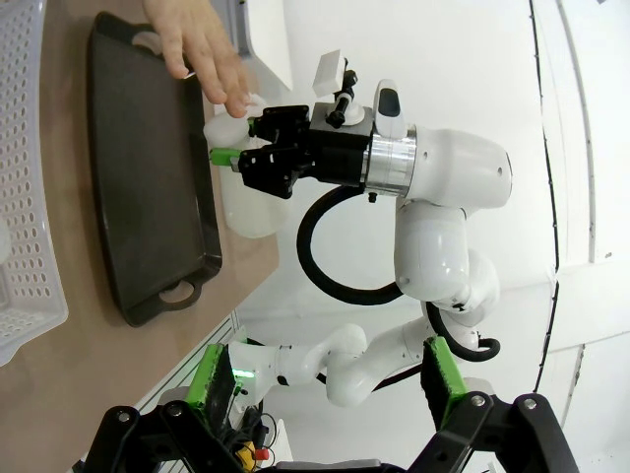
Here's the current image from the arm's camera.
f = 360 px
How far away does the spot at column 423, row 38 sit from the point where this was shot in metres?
~1.423 meters
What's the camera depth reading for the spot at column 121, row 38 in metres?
~0.377 meters
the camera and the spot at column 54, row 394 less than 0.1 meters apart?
No
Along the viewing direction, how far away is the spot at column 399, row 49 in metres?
~1.453 meters
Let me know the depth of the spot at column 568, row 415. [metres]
~1.831 meters
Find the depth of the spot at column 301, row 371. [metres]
~0.925 meters
